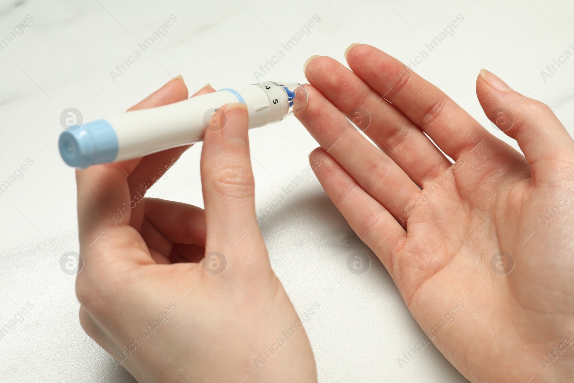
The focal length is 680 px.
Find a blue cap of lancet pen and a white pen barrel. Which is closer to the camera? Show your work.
Blue cap of lancet pen: at (89, 144), depth ≈ 24.5 cm
White pen barrel: at (175, 123), depth ≈ 27.0 cm
Depths: 24.5 < 27.0
Closer to the camera: blue cap of lancet pen
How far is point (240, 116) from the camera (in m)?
0.28
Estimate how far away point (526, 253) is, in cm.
30.4
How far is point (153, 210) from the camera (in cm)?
32.9
